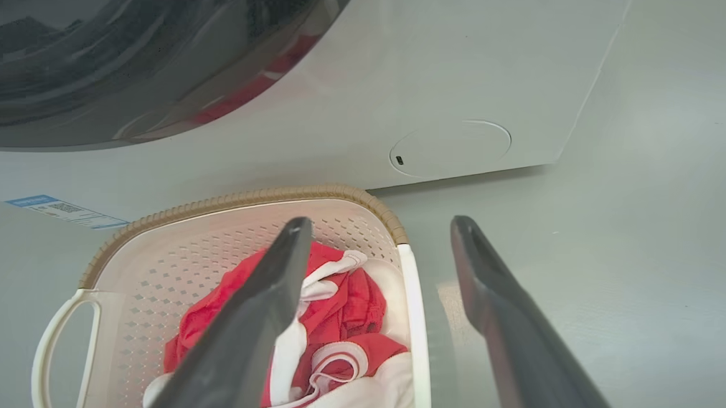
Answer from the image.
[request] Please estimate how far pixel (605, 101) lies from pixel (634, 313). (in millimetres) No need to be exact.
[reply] 246 mm
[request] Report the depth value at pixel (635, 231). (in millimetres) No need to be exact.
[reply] 334 mm
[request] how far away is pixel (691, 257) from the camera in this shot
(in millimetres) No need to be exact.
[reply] 308 mm
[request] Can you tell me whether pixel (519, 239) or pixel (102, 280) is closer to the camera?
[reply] Pixel (102, 280)
